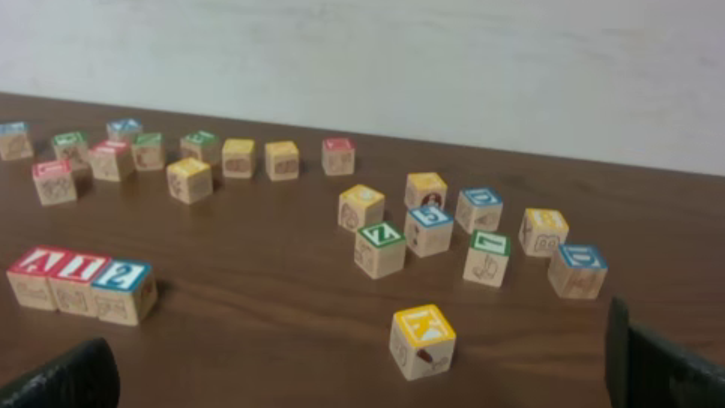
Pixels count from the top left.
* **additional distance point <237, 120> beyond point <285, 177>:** 13.3 cm
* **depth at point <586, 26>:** 53.3 cm
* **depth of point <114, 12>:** 59.6 cm
